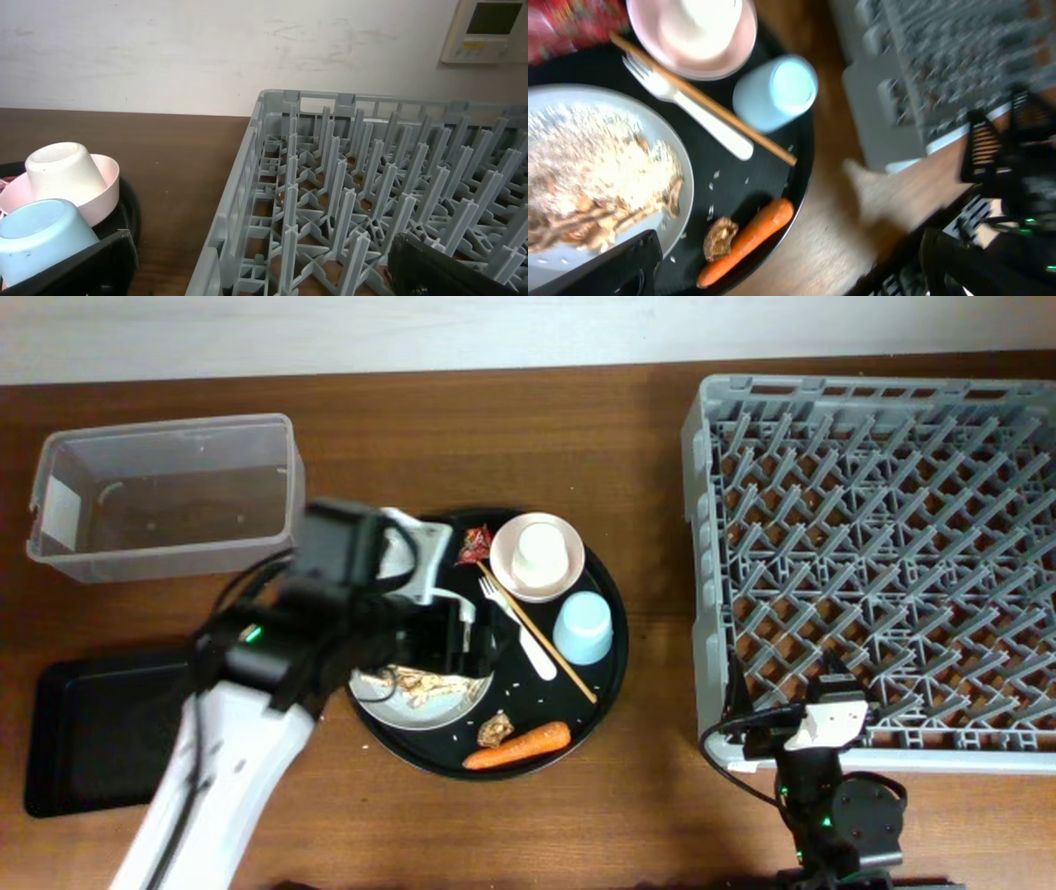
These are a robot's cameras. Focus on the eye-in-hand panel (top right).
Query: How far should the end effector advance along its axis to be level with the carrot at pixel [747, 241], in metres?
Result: 0.147 m.
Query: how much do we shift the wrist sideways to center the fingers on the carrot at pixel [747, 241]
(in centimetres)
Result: 4.9 cm to the left.
